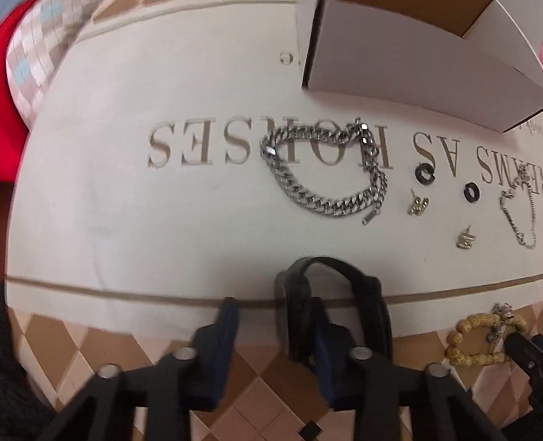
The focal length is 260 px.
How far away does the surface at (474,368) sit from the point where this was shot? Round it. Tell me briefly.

Roughly 12 cm.

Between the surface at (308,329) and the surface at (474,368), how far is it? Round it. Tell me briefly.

approx 15 cm

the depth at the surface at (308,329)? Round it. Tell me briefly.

It's 10 cm away.

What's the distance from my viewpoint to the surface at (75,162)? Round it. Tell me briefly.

Around 14 cm.

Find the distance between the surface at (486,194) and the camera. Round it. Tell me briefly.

14 cm from the camera.

